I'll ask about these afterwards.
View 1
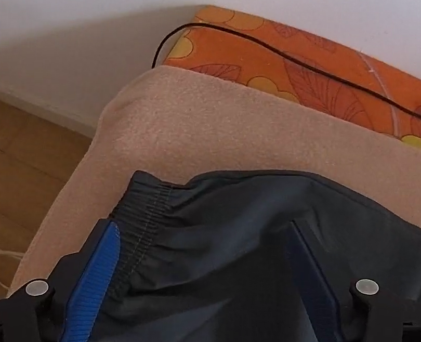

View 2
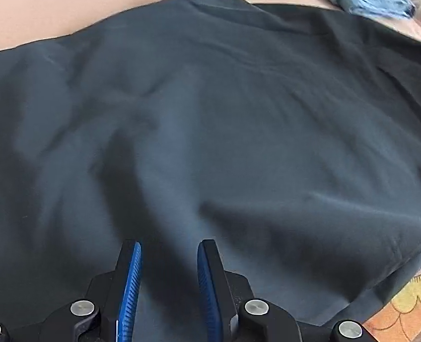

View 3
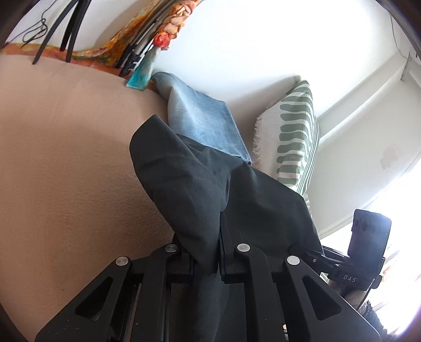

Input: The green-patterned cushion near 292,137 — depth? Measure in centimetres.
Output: It's about 57.1 cm away.
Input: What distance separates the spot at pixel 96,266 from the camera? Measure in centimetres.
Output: The camera is 10.3 cm from the spot at pixel 96,266.
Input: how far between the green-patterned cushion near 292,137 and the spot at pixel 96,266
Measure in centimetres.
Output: That's roughly 67.5 cm.
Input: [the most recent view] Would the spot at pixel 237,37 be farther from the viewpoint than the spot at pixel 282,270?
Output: yes
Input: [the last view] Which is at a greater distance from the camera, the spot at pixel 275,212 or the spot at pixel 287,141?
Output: The spot at pixel 287,141 sits farther back.
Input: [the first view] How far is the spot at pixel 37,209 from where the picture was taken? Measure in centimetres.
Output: About 49.9 cm from the camera.
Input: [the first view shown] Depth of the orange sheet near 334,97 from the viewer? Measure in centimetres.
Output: 23.1 cm, roughly.
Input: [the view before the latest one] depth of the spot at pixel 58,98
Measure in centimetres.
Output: 18.1 cm from the camera.
